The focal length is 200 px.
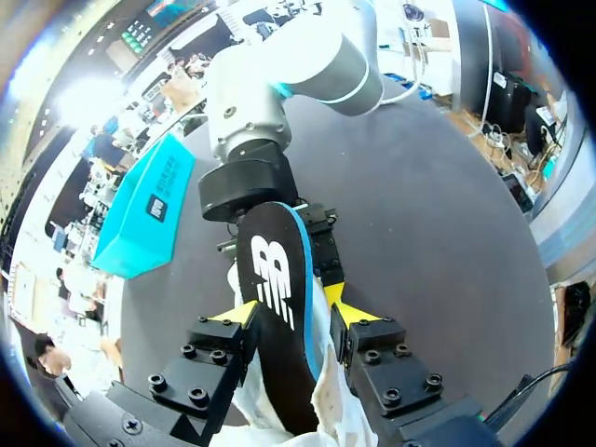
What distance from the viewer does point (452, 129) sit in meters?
0.246

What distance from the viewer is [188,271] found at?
1.094 ft

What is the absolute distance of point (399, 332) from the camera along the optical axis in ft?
0.220

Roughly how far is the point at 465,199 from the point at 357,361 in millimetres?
263

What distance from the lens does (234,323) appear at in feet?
0.272

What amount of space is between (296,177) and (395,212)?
173 mm

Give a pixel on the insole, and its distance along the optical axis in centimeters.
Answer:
(272, 280), 11.6 centimeters

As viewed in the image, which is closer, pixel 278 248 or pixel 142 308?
pixel 278 248

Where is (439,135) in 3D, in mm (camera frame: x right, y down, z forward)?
(253, -164, 253)

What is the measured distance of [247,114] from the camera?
0.171 metres

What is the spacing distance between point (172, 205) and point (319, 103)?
445 mm

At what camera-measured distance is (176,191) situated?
1.448 ft

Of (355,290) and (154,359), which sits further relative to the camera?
(154,359)

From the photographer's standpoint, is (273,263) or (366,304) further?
(366,304)

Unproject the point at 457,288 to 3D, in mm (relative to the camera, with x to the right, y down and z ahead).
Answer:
(183, 68, 160)

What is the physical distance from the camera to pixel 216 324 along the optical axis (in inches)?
3.11

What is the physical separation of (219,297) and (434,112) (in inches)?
20.98

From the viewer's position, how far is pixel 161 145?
1.348ft
